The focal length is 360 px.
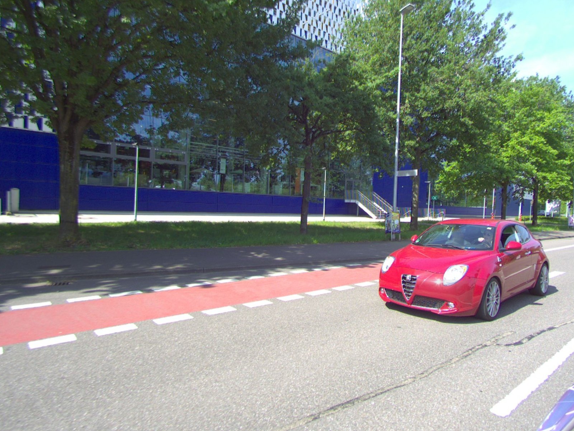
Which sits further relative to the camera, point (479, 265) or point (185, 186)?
point (185, 186)

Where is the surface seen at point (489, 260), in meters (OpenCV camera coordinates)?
(2.96, 0.64, 5.17)

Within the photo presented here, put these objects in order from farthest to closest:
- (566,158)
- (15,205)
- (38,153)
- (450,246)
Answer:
(566,158), (38,153), (15,205), (450,246)

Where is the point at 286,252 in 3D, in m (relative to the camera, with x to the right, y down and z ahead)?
(0.00, 1.16, 11.63)

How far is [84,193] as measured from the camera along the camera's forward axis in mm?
24064

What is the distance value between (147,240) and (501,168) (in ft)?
95.5

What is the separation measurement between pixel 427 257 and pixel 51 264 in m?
8.46

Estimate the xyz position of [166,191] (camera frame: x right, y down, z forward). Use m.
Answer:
(-9.21, -1.76, 27.46)

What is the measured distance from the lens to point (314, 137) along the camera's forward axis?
708 inches

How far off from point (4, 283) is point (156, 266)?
115 inches

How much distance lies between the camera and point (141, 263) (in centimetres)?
909

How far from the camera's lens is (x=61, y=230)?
1137 cm

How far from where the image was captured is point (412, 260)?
5525 mm

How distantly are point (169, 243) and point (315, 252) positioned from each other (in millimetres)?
4854

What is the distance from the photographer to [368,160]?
17450 mm

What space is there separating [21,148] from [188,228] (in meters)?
13.0

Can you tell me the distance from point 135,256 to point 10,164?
1741cm

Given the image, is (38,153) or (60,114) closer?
(60,114)

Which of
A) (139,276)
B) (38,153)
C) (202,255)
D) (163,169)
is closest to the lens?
(139,276)

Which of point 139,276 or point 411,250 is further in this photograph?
point 139,276

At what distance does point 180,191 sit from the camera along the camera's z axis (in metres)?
28.2

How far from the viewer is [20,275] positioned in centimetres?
754

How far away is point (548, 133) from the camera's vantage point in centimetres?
3215
